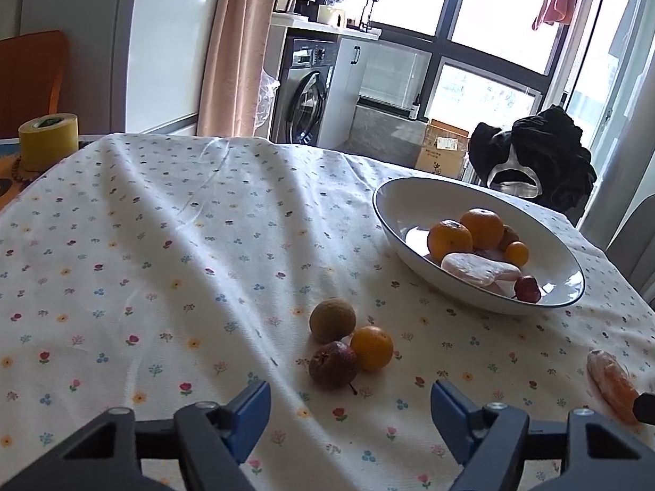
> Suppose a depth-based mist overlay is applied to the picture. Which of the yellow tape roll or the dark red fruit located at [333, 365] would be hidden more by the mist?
The yellow tape roll
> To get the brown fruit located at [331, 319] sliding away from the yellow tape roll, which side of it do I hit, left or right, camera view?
Left
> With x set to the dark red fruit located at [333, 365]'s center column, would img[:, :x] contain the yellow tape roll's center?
Yes
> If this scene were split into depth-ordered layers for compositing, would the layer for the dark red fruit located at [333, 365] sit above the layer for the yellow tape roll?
Yes
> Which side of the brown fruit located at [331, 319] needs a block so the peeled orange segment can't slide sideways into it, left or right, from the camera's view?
Right
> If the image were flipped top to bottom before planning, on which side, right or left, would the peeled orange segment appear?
Right
